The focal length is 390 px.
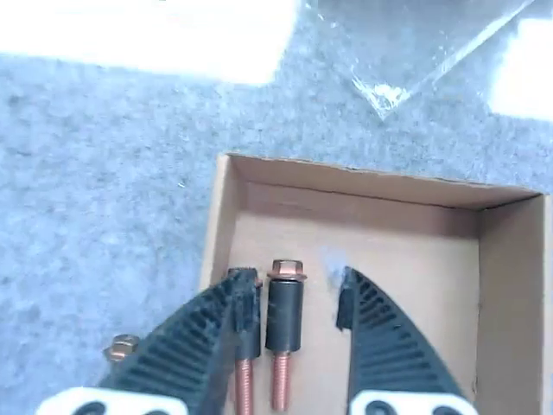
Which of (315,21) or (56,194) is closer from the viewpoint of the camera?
(56,194)

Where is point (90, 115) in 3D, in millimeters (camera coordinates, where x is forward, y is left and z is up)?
(219, 110, 52)

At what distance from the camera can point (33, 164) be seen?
8.41 inches

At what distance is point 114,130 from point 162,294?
3.74 inches

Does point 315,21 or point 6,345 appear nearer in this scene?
point 6,345

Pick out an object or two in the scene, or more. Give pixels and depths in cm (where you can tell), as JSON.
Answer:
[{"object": "clear plastic sheet", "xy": [415, 47]}, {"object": "black sleeve", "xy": [283, 315], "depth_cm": 19.4}, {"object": "cardboard box", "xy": [362, 194], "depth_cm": 21.5}]

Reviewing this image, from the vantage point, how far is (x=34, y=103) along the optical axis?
0.716ft

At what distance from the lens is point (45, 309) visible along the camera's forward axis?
0.204m

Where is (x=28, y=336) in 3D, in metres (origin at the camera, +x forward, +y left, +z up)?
(0.202, 0.134, -0.067)

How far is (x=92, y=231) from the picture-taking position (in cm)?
21.1

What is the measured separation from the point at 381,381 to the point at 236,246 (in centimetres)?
14.0

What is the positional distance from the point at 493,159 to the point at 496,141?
0.037 feet

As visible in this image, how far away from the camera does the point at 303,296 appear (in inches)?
8.35

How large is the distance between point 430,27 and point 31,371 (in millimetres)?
292

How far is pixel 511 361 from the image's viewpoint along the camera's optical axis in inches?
7.25

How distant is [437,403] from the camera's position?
75 mm

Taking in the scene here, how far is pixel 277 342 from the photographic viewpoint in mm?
192
